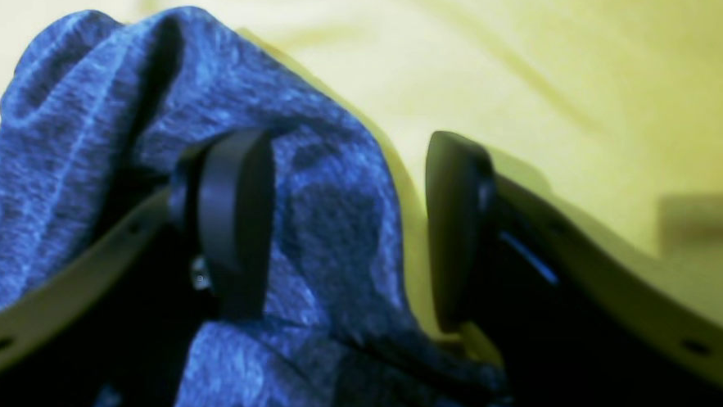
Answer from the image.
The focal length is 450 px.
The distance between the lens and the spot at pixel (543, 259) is 7.4 centimeters.
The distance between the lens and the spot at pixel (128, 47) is 12.5 centimeters.
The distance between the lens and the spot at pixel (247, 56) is 12.2 centimeters.
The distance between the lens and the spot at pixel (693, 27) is 10.3 centimeters.
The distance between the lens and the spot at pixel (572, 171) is 11.4 centimeters.
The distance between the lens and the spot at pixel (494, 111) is 12.0 centimeters.
